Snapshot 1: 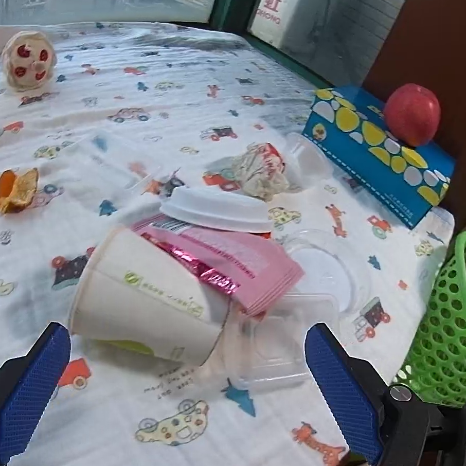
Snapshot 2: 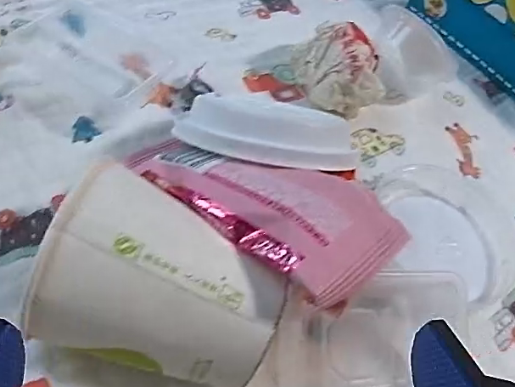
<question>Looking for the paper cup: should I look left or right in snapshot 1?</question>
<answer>left</answer>
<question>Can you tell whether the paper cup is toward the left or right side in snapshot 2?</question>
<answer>left</answer>
